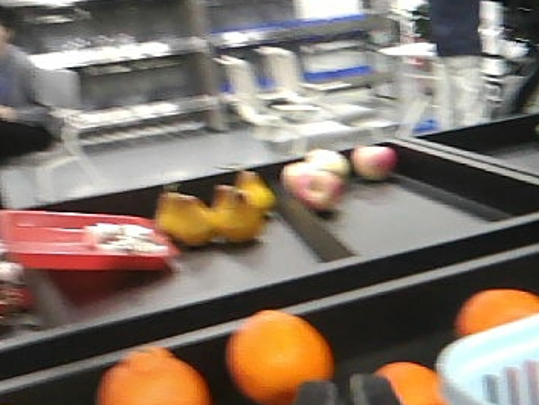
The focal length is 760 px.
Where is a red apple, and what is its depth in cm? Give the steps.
Position in the image: (374, 162)
Edges: (351, 162), (396, 162)
Span in the image = 396 - 351 = 45 px
True span ≈ 9.2 cm
Depth = focal length × true span / span in the image = 760 × 9.2 / 45 = 155.4 cm
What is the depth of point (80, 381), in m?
0.724
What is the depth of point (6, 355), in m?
0.797
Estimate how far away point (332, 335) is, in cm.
82.2
